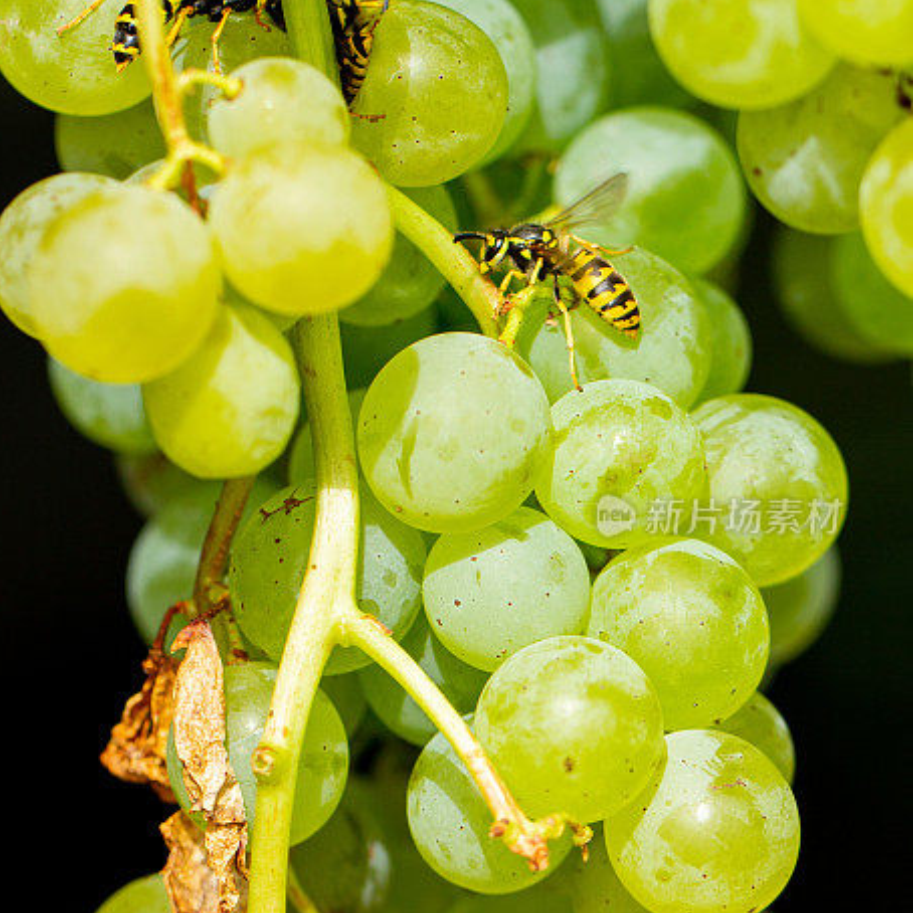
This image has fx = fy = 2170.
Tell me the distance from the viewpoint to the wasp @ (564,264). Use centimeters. 17.0 centimeters.
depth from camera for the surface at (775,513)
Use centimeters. 17.4 centimeters.
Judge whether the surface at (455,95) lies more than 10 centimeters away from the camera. Yes.
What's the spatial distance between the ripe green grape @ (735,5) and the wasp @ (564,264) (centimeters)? 2.6 centimeters.
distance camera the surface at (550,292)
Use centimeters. 17.1 centimeters.
